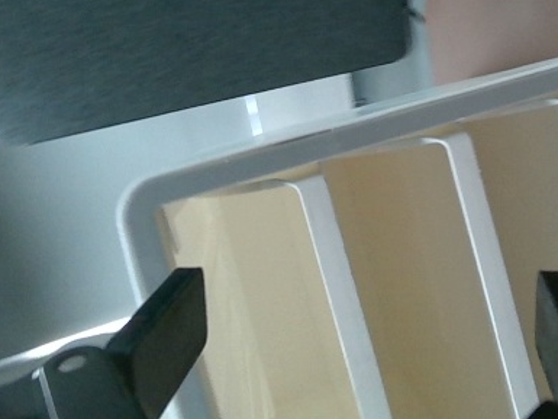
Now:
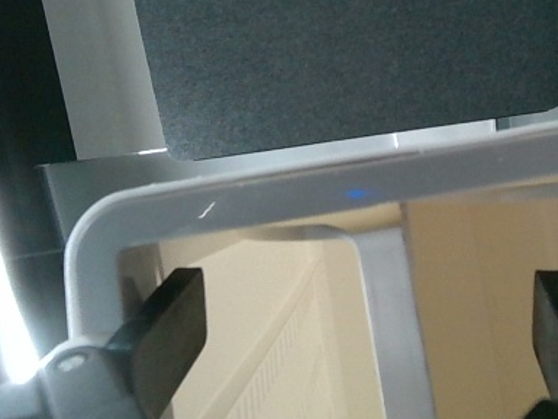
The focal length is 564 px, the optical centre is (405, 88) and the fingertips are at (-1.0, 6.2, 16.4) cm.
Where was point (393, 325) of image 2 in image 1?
[330, 245]
